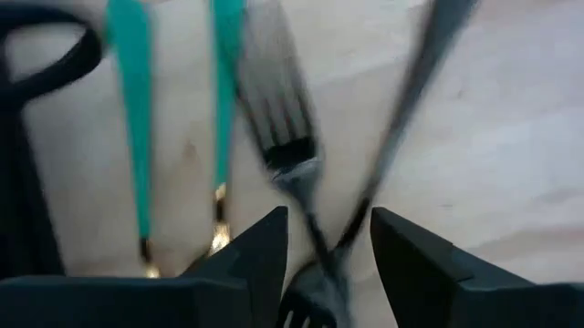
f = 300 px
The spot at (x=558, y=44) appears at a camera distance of 0.128 m.
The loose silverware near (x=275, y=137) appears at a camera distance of 0.124 m.
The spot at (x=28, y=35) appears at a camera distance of 0.122 m.
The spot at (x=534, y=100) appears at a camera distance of 0.128 m.
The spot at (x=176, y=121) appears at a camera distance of 0.123 m.
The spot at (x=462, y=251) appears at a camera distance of 0.066 m.
